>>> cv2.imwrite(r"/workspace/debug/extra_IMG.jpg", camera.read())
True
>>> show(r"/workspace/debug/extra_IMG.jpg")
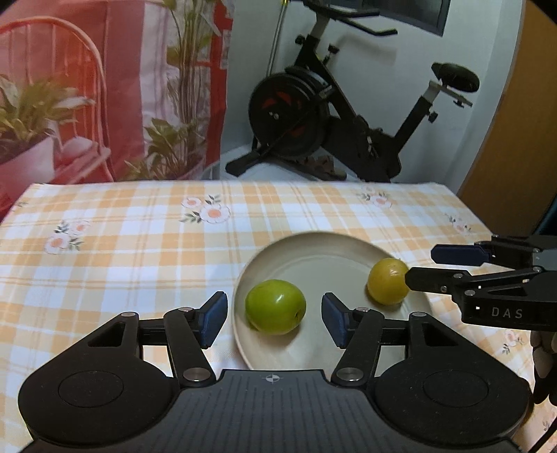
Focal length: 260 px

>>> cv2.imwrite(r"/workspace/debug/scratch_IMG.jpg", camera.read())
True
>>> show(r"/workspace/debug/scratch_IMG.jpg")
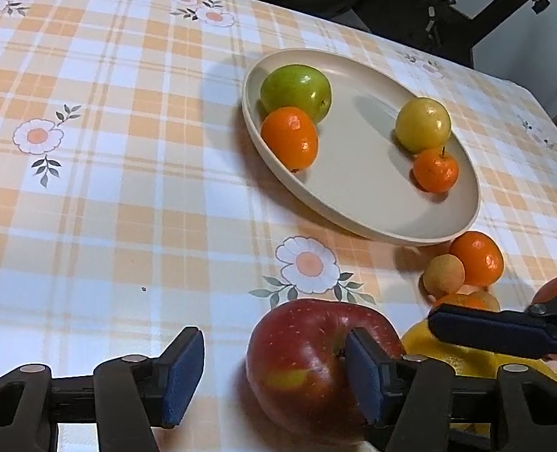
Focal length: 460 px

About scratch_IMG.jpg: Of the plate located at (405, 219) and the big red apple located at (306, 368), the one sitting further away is the plate.
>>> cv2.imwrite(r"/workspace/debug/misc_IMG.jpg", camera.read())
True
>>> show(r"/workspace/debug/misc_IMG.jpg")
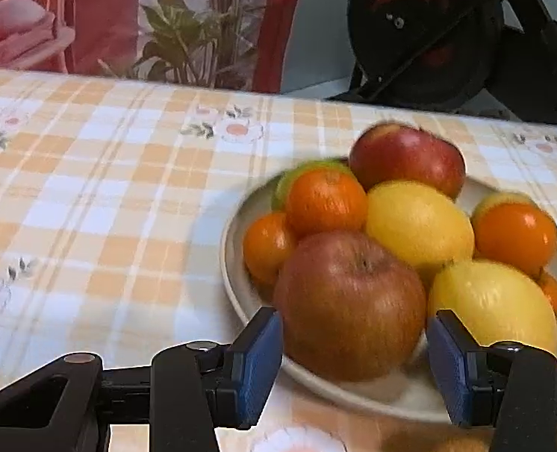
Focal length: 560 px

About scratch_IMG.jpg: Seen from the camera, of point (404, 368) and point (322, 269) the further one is point (322, 269).
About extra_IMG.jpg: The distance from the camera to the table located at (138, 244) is 0.265 m.
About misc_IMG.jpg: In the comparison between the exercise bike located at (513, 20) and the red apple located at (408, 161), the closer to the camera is the red apple.
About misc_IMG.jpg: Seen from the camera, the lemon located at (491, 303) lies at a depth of 0.213 m.
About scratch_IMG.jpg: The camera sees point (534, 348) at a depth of 0.165 m.
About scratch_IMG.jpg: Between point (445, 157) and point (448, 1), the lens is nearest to point (445, 157).
